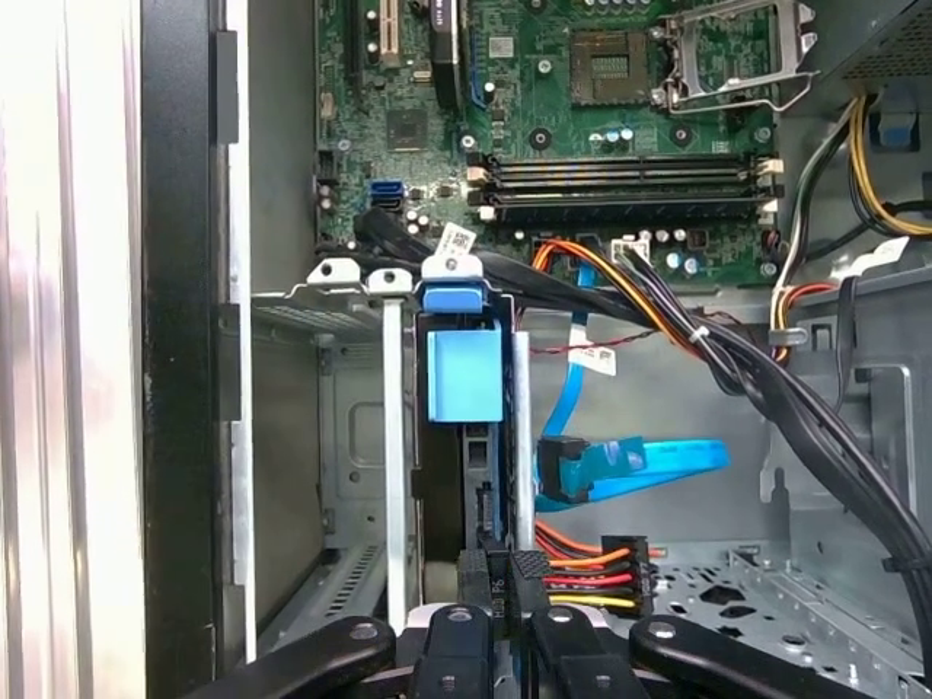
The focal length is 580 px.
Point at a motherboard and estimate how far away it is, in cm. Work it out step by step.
Position in the image: (506, 120)
Edge pixels: (321, 142), (773, 142)
Apparent size = 773 - 321 = 452 px
Actual size ≈ 24.6 cm
Depth = focal length · actual size / apparent size = 580 · 24.6 / 452 = 31.6 cm
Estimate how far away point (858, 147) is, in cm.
28.6
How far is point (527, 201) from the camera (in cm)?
28.9
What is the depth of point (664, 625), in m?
0.110
